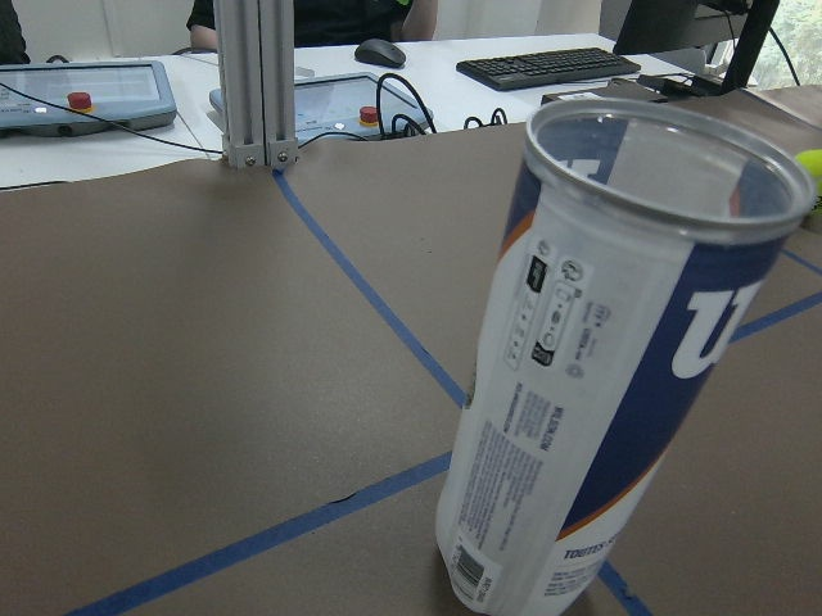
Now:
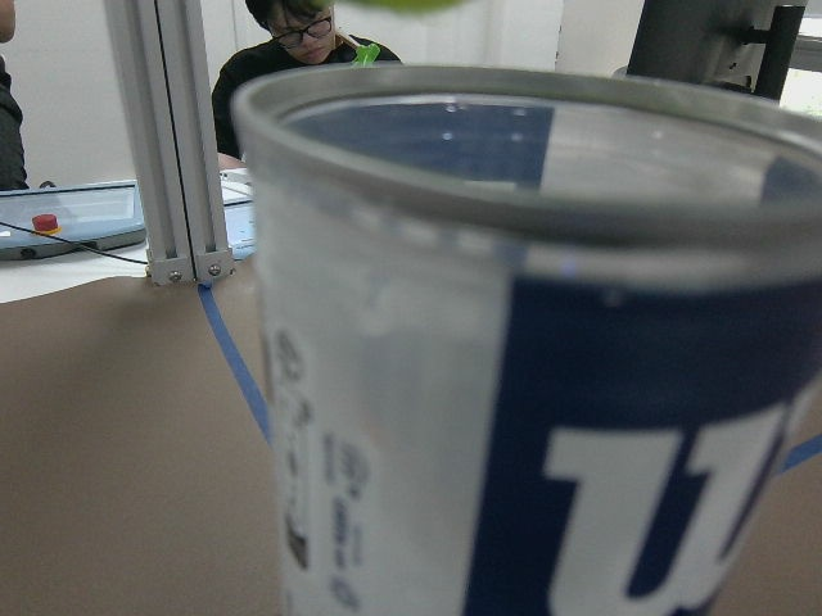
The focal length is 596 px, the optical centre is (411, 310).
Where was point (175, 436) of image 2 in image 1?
[294, 293]
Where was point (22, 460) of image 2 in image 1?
[179, 307]
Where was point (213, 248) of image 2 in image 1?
[282, 137]
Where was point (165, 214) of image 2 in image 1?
[245, 104]
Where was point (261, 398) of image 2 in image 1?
[353, 266]
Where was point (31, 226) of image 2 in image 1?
[65, 103]
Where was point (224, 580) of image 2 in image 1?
[365, 390]
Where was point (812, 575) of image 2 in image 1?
[769, 397]
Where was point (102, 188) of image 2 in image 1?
[118, 65]
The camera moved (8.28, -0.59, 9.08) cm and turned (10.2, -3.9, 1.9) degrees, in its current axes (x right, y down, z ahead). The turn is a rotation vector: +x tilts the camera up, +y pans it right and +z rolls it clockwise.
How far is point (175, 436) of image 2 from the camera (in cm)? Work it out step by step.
Same point in image 1: (294, 293)
Lens distortion: small
With the camera's turn undone = (294, 293) rotated by (-10.2, 3.9, -1.9) degrees = (336, 403)
Parallax in x = 336 - 175 = 161 px
Pixels from centre = 336 - 411 = -75 px
Depth = (focal length * move right - pixels from centre * move ahead) / parallax = (596 * 8.28 - (-75) * 9.08) / 161 = (4934.88 - (-681)) / 161 = 5615.88 / 161 = 34.9 cm
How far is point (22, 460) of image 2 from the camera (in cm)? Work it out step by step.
Same point in image 1: (179, 307)
Lens distortion: small
With the camera's turn undone = (179, 307) rotated by (-10.2, 3.9, -1.9) degrees = (223, 420)
Parallax in x = 223 - 22 = 201 px
Pixels from centre = 223 - 411 = -188 px
Depth = (focal length * move right - pixels from centre * move ahead) / parallax = (596 * 8.28 - (-188) * 9.08) / 201 = (4934.88 - (-1707.04)) / 201 = 6641.92 / 201 = 33.0 cm
